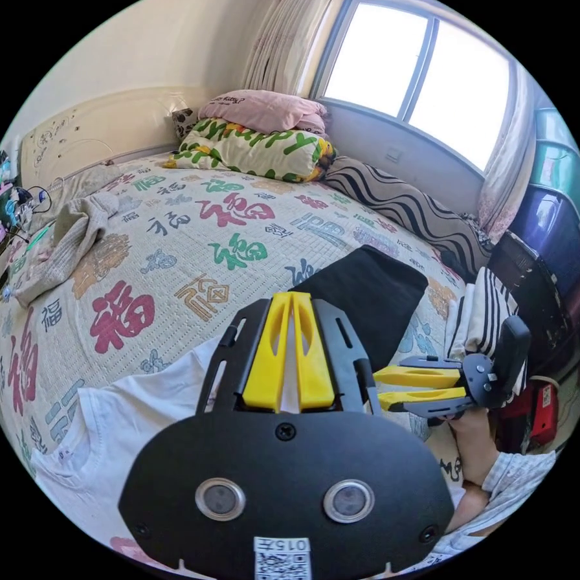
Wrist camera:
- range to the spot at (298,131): 72.7 cm
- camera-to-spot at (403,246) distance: 59.9 cm
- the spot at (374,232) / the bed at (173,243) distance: 61.9 cm
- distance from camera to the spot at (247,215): 45.9 cm
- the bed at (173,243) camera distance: 32.9 cm
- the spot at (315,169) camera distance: 84.5 cm
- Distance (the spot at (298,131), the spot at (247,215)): 68.9 cm
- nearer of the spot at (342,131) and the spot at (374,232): the spot at (374,232)
